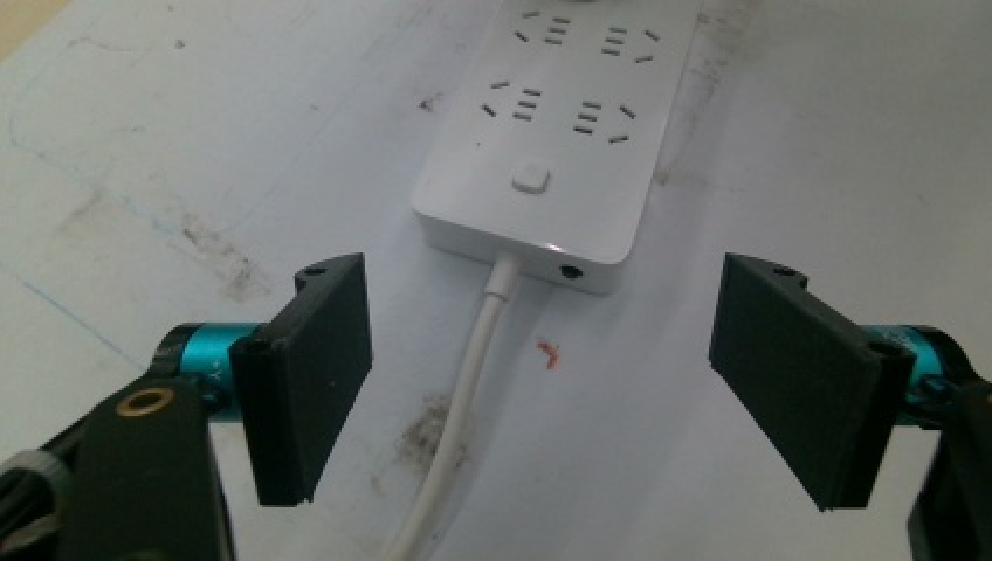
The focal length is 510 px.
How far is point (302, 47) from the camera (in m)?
0.273
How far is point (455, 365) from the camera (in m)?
0.200
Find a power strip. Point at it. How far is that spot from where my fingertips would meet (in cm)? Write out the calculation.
Where the fingertips would meet: pixel (539, 314), depth ~ 11.4 cm
Power strip: pixel (534, 181), depth ~ 19.0 cm
Ahead = object depth - fingertip depth = 19.0 - 11.4 = 7.6 cm
Right of the fingertips ~ 0.5 cm
Down from the fingertips ~ -4.5 cm
Straight-line distance = sqrt(ahead**2 + right**2 + down**2) = sqrt(7.6**2 + 0.5**2 + (-4.5)**2) = 8.8 cm
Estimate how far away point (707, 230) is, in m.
0.211
